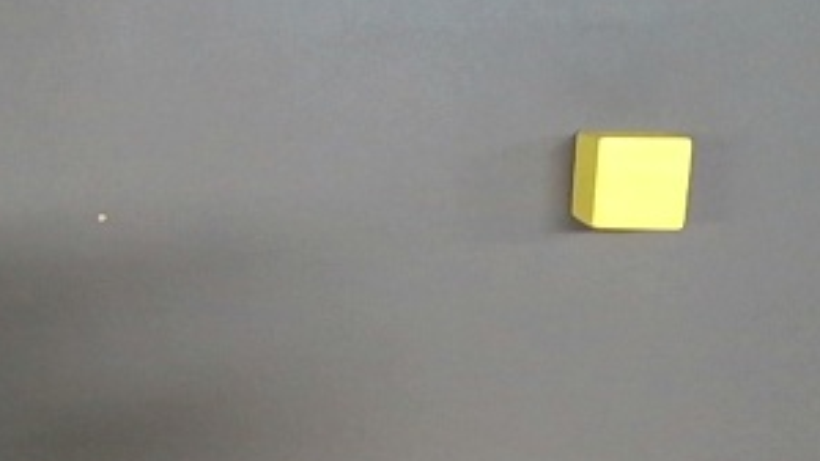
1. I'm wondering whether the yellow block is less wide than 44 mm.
no
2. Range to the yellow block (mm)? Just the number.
559
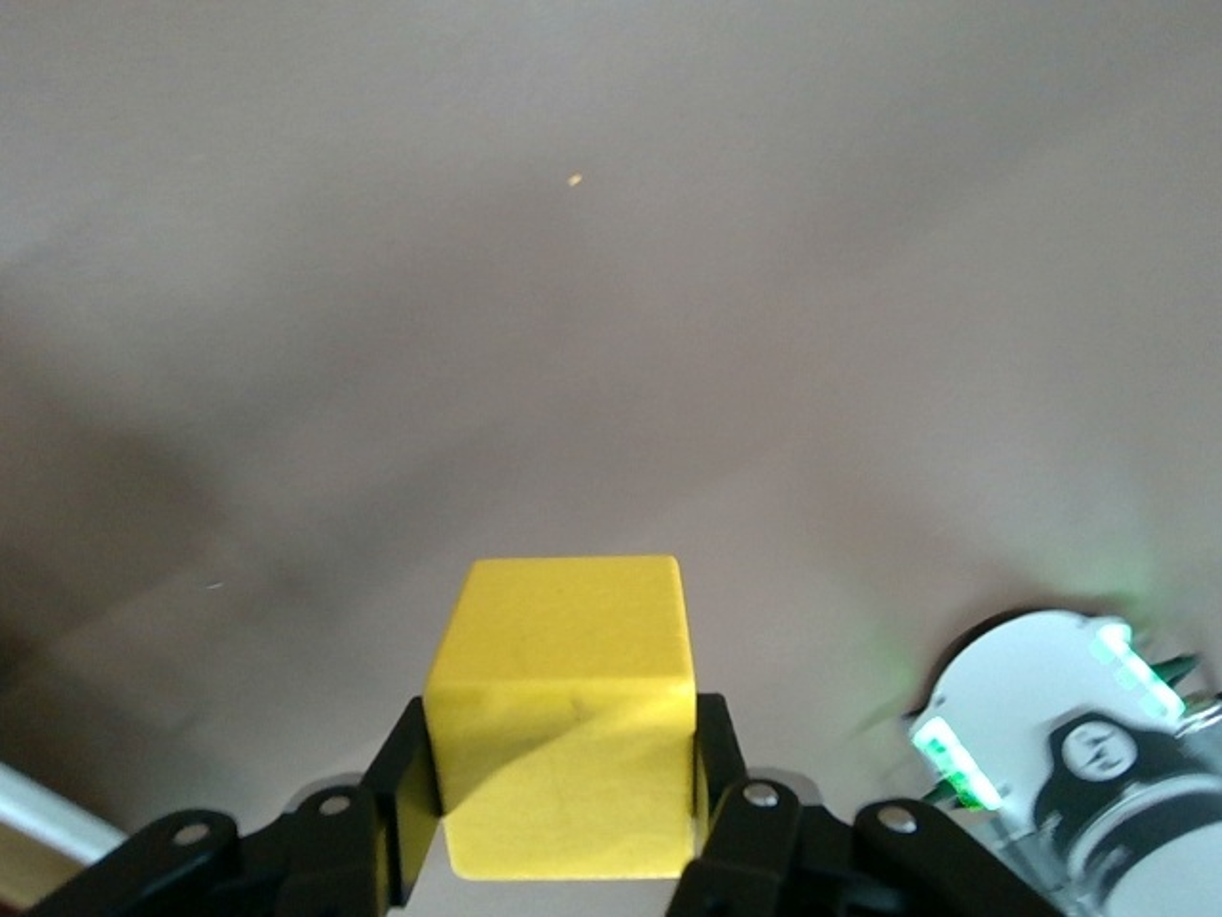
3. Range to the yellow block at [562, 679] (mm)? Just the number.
131
